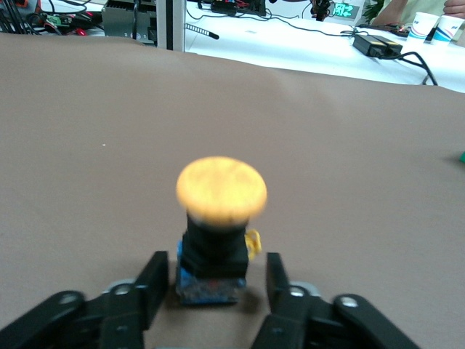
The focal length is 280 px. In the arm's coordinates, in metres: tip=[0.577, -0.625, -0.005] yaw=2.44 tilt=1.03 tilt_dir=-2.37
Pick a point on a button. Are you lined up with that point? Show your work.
Button: pixel (220, 197)
Where the gripper would land if it went straight down: (217, 284)
Offset right in the picture ≈ -0.005 m
Offset up in the picture ≈ -0.010 m, ignoring height (the point only appears above the landing spot because of the viewpoint)
Picture right, in the arm's axes = (cos(yaw), sin(yaw)) = (cos(2.44), sin(2.44)) = (-0.764, 0.645)
Picture up, in the arm's axes = (-sin(yaw), cos(yaw)) = (-0.645, -0.764)
Move = offset right · picture right + offset up · picture up = -0.005 · (-0.764, 0.645) + (-0.010) · (-0.645, -0.764) = (0.010, 0.004) m
Goal = tip + move = (0.577, -0.625) + (0.010, 0.004) = (0.587, -0.621) m
Length of the move = √(0.010² + 0.004²) = 0.011 m
Lined up (within 0.02 m)? 0.011 < 0.02, so yes
